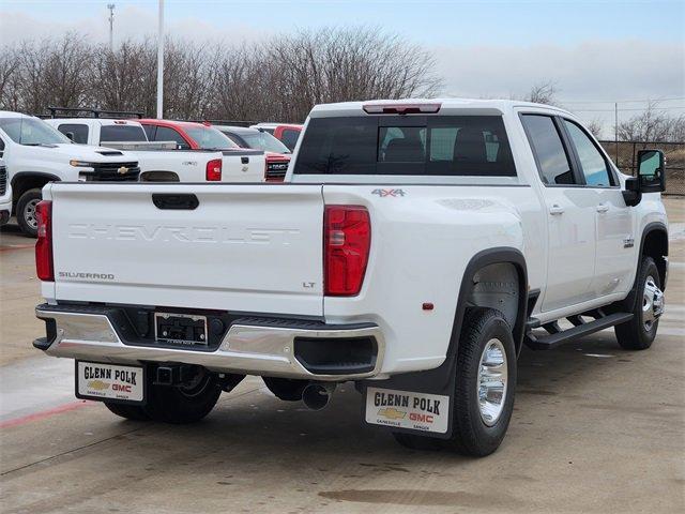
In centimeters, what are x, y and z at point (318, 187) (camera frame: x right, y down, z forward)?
(-11, -32, 521)

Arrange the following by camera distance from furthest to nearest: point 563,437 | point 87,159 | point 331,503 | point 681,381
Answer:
point 87,159 > point 681,381 > point 563,437 > point 331,503

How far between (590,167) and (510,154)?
4.33 ft

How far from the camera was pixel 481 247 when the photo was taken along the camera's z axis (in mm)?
5922

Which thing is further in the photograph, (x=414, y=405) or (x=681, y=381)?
(x=681, y=381)

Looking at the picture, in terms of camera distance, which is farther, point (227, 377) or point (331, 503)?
point (227, 377)

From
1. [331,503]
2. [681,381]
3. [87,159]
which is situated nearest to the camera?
[331,503]

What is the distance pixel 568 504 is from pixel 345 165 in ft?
10.4

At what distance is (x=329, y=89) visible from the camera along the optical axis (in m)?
42.6

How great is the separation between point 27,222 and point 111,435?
38.3 ft

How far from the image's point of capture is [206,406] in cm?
698

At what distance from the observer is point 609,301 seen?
27.9 feet

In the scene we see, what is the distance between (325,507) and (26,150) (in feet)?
44.1

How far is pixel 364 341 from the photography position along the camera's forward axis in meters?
5.35

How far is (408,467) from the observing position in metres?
5.91

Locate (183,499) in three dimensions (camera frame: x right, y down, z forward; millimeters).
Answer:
(-755, 1151, 5340)

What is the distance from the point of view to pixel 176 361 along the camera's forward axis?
564 cm

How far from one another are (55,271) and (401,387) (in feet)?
6.39

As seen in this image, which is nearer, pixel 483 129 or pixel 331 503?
pixel 331 503

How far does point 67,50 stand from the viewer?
41.6m

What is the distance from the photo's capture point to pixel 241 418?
714cm

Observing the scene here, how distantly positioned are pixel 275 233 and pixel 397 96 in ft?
122

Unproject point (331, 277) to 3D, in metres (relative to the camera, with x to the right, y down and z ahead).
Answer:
(-0.05, 0.10, 5.20)
